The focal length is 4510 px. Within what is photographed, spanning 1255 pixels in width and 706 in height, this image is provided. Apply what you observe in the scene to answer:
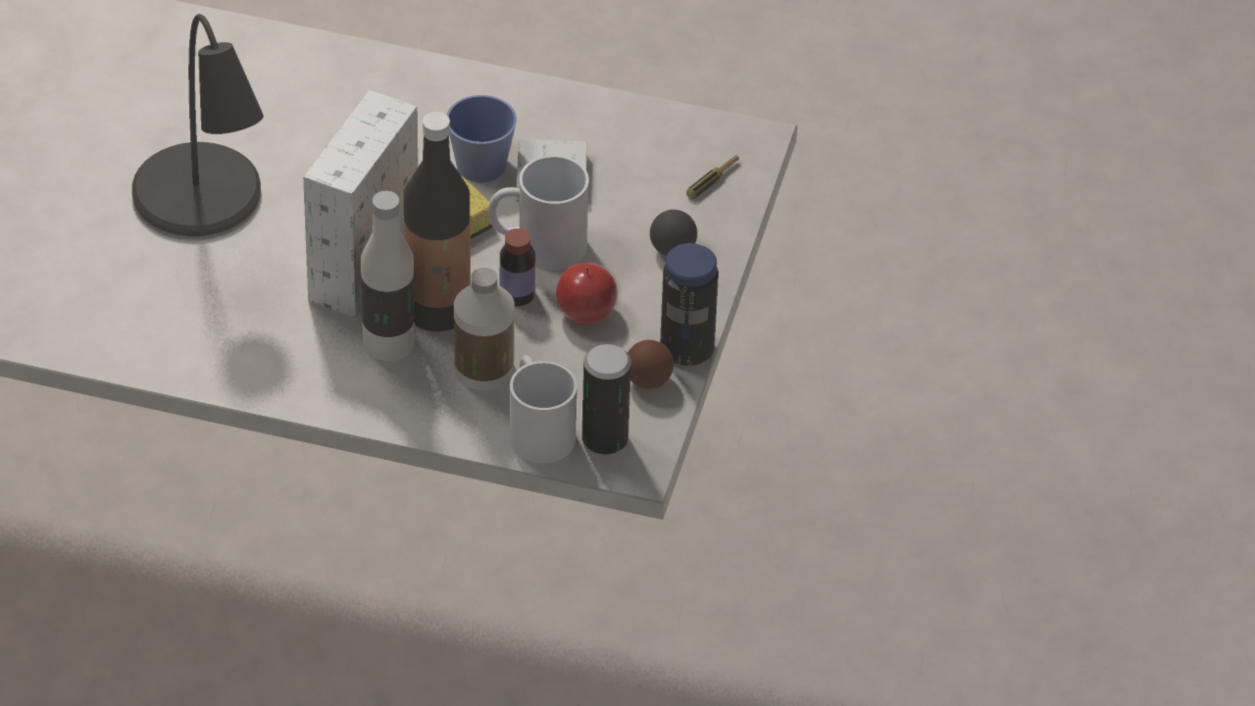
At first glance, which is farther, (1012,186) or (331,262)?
(1012,186)

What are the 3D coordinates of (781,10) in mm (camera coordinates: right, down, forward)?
(232, -514, 6767)

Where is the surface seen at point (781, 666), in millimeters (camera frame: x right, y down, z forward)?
(201, 409, 5888)

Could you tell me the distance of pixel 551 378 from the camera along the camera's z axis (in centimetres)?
510.7

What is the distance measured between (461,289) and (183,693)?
892mm

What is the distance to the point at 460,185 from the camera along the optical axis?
16.773 ft

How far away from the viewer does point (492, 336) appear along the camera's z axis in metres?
5.12

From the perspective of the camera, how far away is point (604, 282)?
5219 mm

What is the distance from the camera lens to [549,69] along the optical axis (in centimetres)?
666.5

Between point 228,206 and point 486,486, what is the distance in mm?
868

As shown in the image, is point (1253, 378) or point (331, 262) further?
point (1253, 378)

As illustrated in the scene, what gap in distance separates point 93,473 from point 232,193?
2.772ft

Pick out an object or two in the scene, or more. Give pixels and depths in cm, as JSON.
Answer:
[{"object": "ball", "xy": [672, 230], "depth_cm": 529.5}, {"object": "box", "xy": [349, 193], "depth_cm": 510.9}]

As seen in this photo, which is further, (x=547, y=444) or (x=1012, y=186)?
(x=1012, y=186)

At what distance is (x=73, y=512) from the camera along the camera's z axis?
6043mm

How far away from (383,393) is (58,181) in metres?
0.53

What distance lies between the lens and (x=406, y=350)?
5.21m

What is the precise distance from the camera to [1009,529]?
606.2cm
